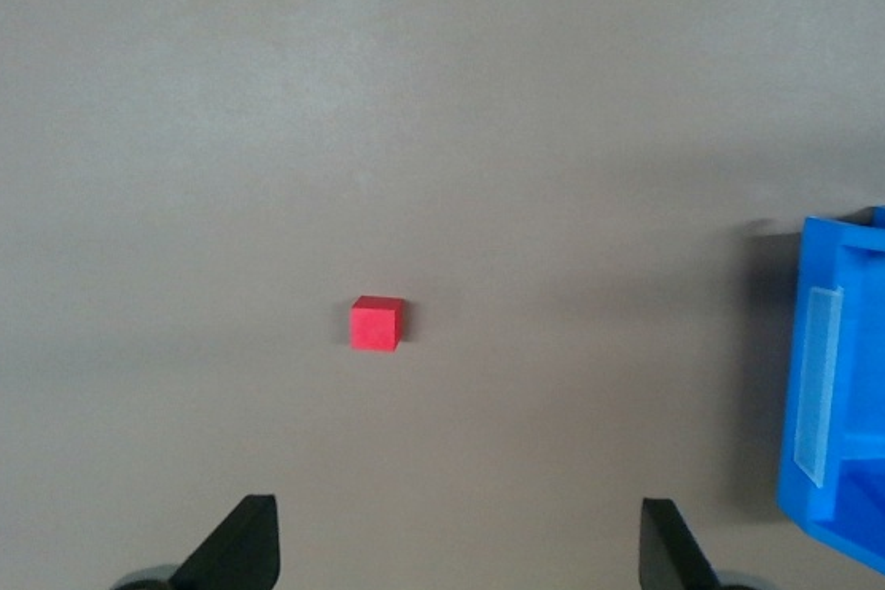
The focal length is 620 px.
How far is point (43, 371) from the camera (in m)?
0.518
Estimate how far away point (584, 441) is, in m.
0.524
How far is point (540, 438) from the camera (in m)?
0.525
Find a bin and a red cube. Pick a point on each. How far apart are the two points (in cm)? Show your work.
Bin: at (869, 392), depth ≈ 51.4 cm
Red cube: at (374, 323), depth ≈ 47.8 cm
Difference in the image plane ≈ 41.2 cm
Depth difference = 51.4 - 47.8 = 3.6 cm
Straight-line distance = √(difference in the image plane² + depth difference²) = √(41.2² + 3.6²) = 41.4 cm
